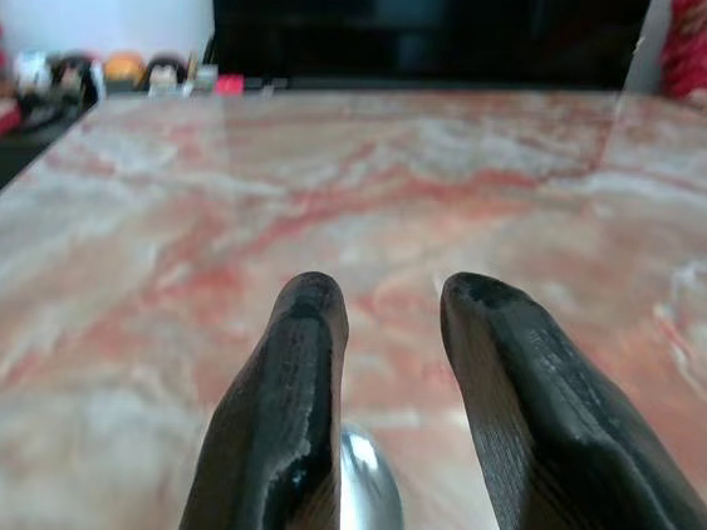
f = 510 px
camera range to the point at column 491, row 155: 52.3 cm.
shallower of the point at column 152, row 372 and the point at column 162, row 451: The point at column 162, row 451.
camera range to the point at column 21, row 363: 23.5 cm.
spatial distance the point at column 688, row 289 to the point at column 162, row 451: 30.9 cm.
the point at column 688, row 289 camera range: 31.4 cm.
